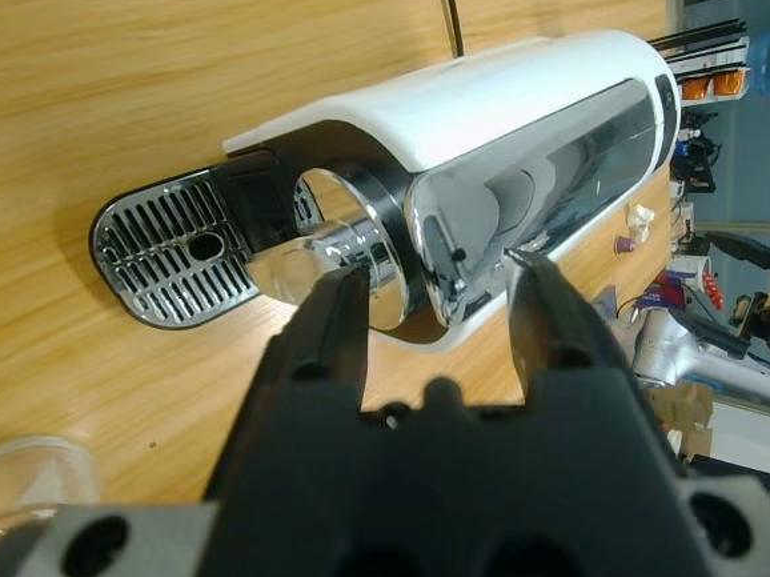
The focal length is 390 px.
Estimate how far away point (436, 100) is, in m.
0.125
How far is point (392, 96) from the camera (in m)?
0.125
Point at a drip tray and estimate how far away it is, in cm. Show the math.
Pixel: (169, 248)
Edges: (139, 190), (204, 321)
Span in pixels = √((204 - 139)² + (321 - 190)²) = 146 px
Real span ≈ 8.2 cm
Depth = focal length × real span / span in pixels = 390 × 8.2 / 146 = 21.9 cm
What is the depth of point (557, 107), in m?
0.150
